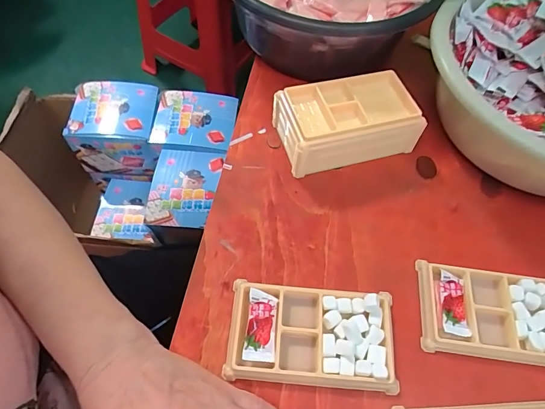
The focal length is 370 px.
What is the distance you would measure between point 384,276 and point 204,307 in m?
0.17

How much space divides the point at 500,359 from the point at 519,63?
304 mm

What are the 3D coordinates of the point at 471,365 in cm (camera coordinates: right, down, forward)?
(16.6, 13.4, 31.2)

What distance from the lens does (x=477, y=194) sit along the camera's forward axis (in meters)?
0.40

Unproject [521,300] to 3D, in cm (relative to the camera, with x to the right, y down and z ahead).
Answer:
(22.1, 8.5, 33.3)

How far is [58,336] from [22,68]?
1.77 metres

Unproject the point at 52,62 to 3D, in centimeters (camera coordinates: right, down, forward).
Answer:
(-92.9, -60.0, 158.2)

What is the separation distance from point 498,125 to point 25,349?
1.350 feet

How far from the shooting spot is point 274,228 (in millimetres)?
363

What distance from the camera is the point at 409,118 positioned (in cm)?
37.2

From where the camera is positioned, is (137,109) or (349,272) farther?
(137,109)

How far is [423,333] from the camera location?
1.046 ft

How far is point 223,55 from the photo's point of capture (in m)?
1.29

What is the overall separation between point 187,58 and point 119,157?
25.27 inches

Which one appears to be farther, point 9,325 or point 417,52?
point 417,52

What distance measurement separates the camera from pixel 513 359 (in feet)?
1.02

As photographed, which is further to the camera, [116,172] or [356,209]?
[116,172]

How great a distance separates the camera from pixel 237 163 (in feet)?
1.32

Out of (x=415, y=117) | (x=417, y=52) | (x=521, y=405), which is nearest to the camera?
(x=521, y=405)

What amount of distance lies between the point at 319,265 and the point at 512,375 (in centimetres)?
18.0

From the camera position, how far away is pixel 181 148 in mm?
737

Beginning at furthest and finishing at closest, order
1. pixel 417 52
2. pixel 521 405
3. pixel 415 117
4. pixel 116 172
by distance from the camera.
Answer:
pixel 116 172 > pixel 417 52 > pixel 415 117 > pixel 521 405

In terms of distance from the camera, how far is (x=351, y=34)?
14.80 inches
